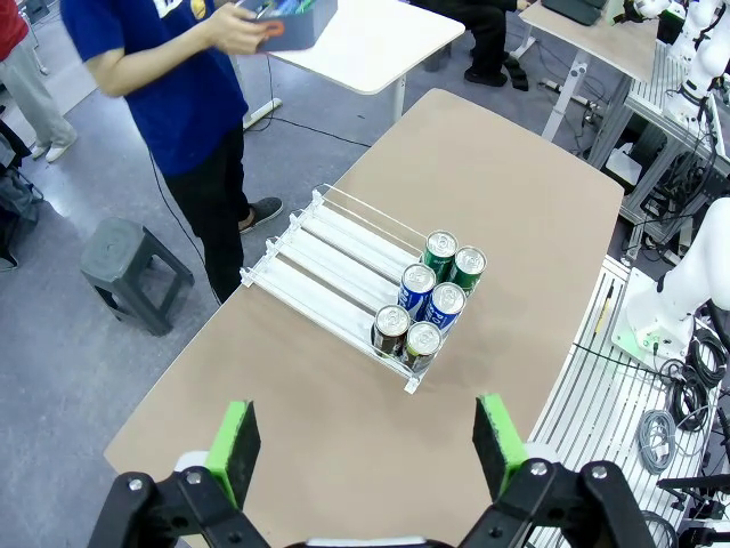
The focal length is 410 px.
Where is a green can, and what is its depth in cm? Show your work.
Pixel: (441, 246)
Edges: (423, 253), (453, 260)
Size in pixels = √((453 − 423)² + (260 − 253)²) = 31 px
Real size ≈ 4.9 cm
Distance from the camera = focal length × real size ÷ size in pixels = 410 × 4.9 ÷ 31 = 64.8 cm
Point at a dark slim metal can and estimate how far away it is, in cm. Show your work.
Pixel: (391, 324)
Edges: (373, 323), (405, 334)
Size in pixels = √((405 − 373)² + (334 − 323)²) = 34 px
Real size ≈ 5.0 cm
Distance from the camera = focal length × real size ÷ size in pixels = 410 × 5.0 ÷ 34 = 60.3 cm
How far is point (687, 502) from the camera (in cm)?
65.9
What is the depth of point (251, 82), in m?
2.394
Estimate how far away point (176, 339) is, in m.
1.625
